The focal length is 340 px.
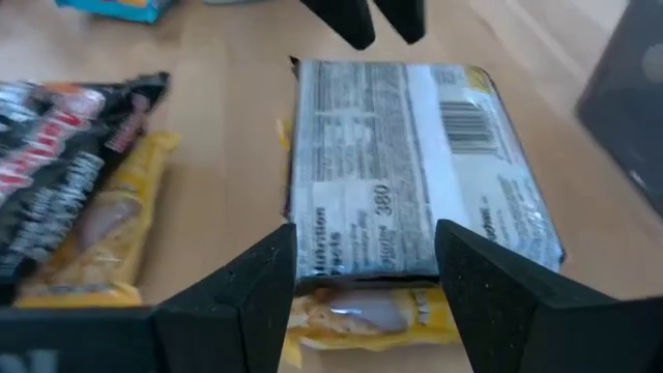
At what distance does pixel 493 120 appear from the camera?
15.0 centimetres

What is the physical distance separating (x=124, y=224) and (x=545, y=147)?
9.95 inches

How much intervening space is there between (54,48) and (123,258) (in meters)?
0.296

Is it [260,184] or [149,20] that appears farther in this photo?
[149,20]

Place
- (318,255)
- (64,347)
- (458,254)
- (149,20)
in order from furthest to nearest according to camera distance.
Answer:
(149,20) → (318,255) → (458,254) → (64,347)

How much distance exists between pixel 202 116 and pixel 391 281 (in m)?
0.202

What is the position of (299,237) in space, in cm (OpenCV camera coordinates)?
(-1.0, 1.8, 12.0)

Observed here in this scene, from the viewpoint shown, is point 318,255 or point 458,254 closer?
point 458,254

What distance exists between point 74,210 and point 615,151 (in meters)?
0.302

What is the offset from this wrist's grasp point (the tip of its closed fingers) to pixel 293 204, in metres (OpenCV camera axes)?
(-0.024, -0.012, 0.018)

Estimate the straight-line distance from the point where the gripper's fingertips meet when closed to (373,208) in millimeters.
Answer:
20

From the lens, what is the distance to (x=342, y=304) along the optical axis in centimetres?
12.8

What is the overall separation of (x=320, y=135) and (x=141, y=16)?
308 millimetres

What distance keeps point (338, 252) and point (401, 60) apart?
21.7 cm

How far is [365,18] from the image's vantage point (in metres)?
0.145

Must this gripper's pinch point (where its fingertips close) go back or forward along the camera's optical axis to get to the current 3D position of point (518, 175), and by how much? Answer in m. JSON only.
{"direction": "forward", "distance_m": 0.024}

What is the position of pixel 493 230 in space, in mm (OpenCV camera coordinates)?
(58, 15, 120)

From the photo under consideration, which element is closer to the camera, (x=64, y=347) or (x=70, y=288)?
(x=64, y=347)

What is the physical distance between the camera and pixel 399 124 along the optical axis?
145mm

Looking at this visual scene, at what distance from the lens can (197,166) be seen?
23.0 centimetres

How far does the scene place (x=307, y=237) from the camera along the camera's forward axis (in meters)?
0.120

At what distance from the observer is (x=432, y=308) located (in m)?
0.134

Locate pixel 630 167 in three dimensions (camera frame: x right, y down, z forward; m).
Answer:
(0.179, -0.012, 0.200)

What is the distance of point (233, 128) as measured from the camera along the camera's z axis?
0.817ft

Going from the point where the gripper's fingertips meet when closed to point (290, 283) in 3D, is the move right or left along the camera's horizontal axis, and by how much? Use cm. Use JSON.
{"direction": "left", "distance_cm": 2.1}

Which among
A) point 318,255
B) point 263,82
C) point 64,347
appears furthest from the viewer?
point 263,82

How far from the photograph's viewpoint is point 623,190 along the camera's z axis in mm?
194
